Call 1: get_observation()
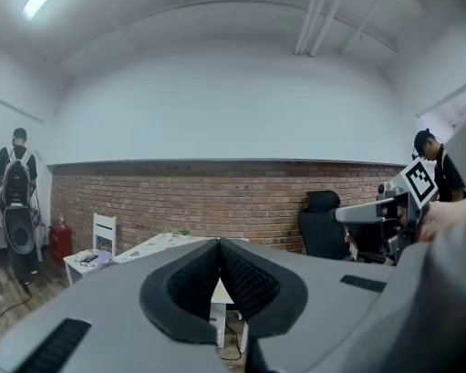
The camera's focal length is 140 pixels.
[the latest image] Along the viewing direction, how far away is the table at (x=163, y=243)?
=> Looks like 92.6 centimeters.
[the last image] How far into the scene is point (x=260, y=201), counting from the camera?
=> It's roughly 119.6 centimeters from the lens.
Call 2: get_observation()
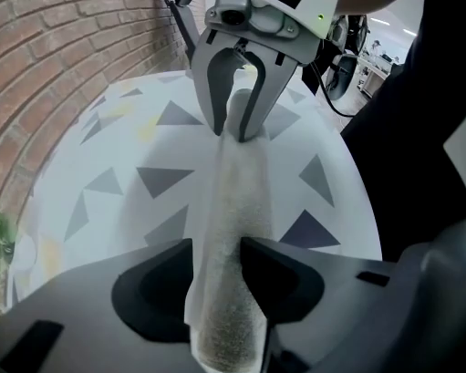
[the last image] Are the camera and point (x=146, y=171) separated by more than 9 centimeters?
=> yes
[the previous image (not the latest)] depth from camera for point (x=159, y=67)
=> 110.2 centimeters, roughly.
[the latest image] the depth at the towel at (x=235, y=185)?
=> 12.8 centimeters, roughly.
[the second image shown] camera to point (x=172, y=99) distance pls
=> Somewhere near 23.0 centimeters.
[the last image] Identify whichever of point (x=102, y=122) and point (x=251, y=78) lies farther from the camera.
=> Point (x=251, y=78), by depth.
